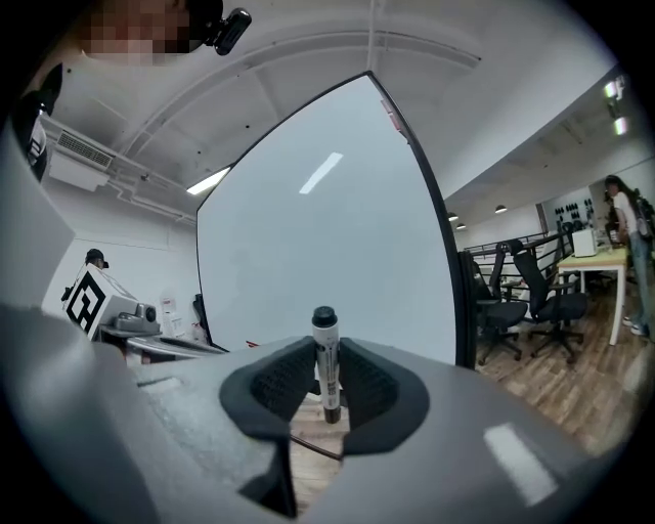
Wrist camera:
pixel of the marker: (323, 337)
